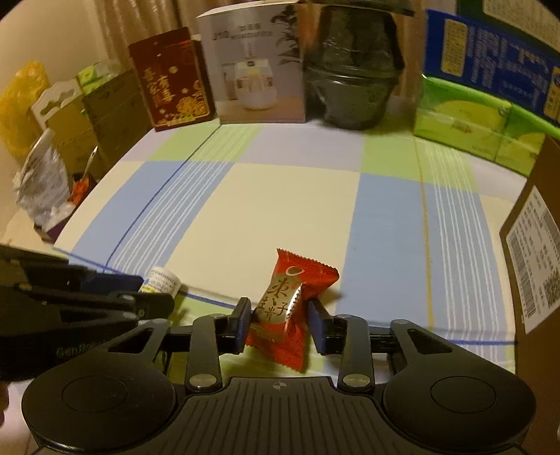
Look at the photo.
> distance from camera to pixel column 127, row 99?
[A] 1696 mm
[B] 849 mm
[B] 849 mm
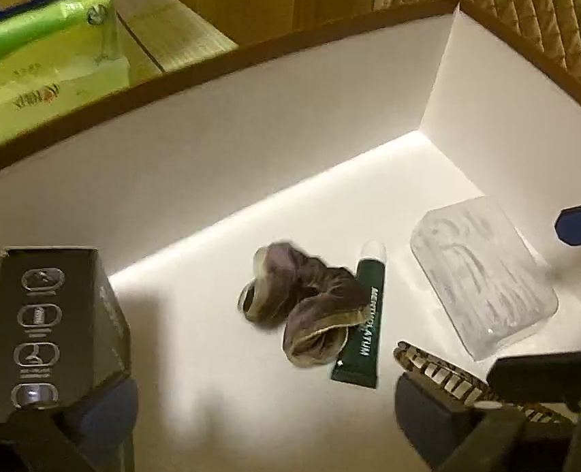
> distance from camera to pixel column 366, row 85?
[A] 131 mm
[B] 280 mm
[B] 280 mm
